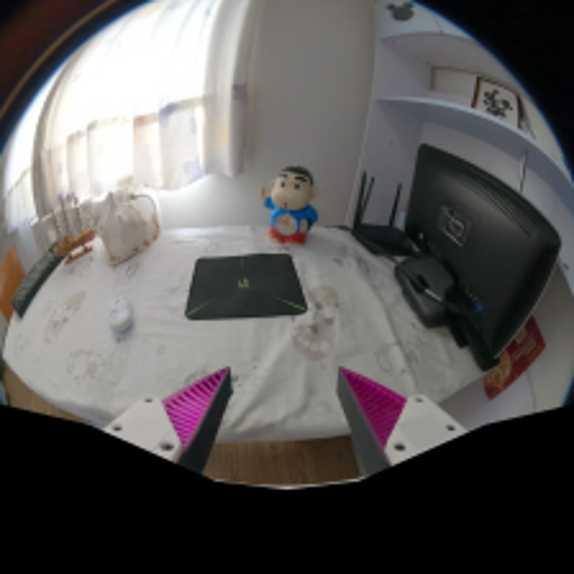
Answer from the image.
What's the camera's distance to the black mouse mat, in mm? Reply in plain English.

It's 500 millimetres away.

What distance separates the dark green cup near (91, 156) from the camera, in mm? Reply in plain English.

I don't see any dark green cup in this image.

What depth would a depth sensor at the camera report for the doll, in mm? Reply in plain English.

About 539 millimetres from the camera.

Looking at this photo, is the spot at pixel (175, 362) or the spot at pixel (362, 116) farther from where the picture was taken? Reply in plain English.

The spot at pixel (362, 116) sits farther back.

Point to the tabletop, then give the depth in mm.

(155, 360), 331 millimetres

